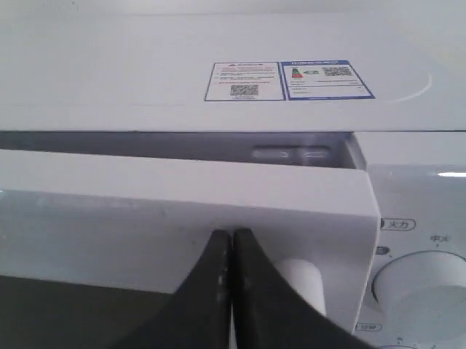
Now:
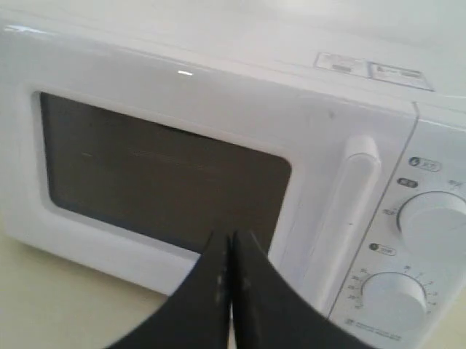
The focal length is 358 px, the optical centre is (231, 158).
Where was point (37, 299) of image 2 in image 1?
out of view
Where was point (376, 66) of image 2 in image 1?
[290, 69]
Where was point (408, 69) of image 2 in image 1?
[331, 60]
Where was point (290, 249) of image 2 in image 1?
out of view
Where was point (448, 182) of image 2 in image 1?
[430, 238]
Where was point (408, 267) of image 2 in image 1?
[400, 339]
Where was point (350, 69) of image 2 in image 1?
[256, 88]
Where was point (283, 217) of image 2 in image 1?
hidden
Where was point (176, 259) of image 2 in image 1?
out of view
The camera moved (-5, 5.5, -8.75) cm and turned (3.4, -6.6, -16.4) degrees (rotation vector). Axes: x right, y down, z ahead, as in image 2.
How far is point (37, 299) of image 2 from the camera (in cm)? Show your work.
In image 1: out of view, so can't triangulate
Depth ≈ 36.3 cm
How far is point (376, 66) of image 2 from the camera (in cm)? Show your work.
In image 1: (290, 69)
Lens distortion: small
Without the rotation = (290, 69) rotated by (-3.4, 6.6, 16.4) degrees = (352, 115)
Shift in y = 115 − 66 = 49 px
Pixels from centre = 115 − 158 = -43 px
Depth = (focal length × move down − pixels from centre × move ahead) / shift = (358 × 5.5 − (-43) × (-8.75)) / 49 = (1969 − 376.25) / 49 = 1592.75 / 49 = 32.5 cm
